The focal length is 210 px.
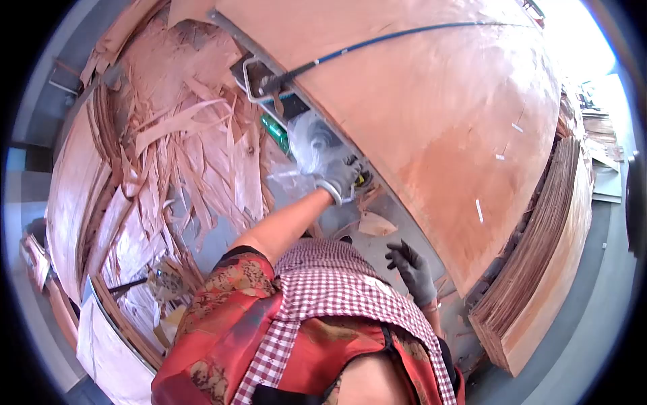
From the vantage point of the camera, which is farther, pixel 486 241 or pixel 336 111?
pixel 486 241

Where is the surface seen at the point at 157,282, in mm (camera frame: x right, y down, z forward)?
(-1234, 574, 1075)

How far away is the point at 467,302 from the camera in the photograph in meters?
1.38

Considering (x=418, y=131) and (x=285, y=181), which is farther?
(x=285, y=181)

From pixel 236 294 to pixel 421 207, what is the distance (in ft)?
1.48

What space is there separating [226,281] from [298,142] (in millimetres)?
476

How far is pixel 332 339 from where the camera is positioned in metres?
0.17

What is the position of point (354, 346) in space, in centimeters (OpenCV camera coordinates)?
(2.6, 12.5, 15.2)

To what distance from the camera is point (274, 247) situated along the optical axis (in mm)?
314

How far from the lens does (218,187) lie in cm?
122.7

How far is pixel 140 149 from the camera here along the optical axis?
1.14m

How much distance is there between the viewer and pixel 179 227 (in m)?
1.23

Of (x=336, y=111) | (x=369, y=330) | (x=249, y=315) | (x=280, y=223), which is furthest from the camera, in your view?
(x=336, y=111)

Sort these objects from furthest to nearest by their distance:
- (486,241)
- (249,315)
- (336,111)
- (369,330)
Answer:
(486,241) > (336,111) > (369,330) > (249,315)

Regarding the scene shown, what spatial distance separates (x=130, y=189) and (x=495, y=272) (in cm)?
330.2

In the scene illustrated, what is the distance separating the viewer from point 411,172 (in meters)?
0.47

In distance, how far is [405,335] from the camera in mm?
203

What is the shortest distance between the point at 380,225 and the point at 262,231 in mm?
1093

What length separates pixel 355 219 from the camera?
4.231 ft

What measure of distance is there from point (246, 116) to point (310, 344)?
1309 millimetres

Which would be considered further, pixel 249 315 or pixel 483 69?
pixel 483 69

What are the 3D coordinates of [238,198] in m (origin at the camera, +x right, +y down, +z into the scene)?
(-0.546, -0.039, 1.233)

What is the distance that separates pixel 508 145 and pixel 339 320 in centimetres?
79.1
